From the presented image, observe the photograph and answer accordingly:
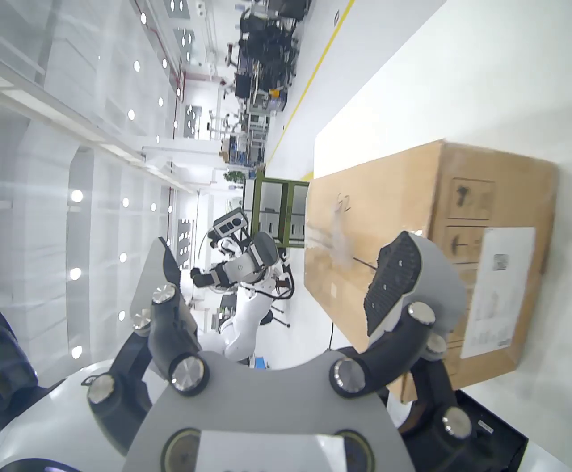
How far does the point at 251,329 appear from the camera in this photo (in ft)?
2.105

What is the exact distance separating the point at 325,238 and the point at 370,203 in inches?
5.61

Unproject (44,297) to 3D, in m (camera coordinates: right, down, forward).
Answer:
(-4.149, 1.166, 3.493)

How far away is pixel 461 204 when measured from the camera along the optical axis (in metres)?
0.170

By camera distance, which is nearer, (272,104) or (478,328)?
(478,328)

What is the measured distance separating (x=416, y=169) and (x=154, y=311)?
8.49 inches

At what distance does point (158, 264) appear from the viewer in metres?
0.097

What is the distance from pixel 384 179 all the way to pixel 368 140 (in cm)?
35.5

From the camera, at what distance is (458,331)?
0.193 meters

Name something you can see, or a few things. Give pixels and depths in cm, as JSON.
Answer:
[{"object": "short handwritten scribble", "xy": [344, 202], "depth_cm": 31.6}, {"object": "white label", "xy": [498, 290], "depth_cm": 19.2}]

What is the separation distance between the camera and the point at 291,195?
6.589ft

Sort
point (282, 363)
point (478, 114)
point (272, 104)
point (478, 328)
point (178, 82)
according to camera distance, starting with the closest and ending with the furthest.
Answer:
1. point (478, 328)
2. point (478, 114)
3. point (282, 363)
4. point (272, 104)
5. point (178, 82)

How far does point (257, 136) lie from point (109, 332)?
5.882 m

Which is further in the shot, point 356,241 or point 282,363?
point 282,363

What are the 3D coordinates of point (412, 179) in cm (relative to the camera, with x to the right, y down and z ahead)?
(12.1, -4.7, 18.8)

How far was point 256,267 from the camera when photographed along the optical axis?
0.377 metres

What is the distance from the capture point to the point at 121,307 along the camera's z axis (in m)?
5.030

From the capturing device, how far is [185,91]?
20.110 feet
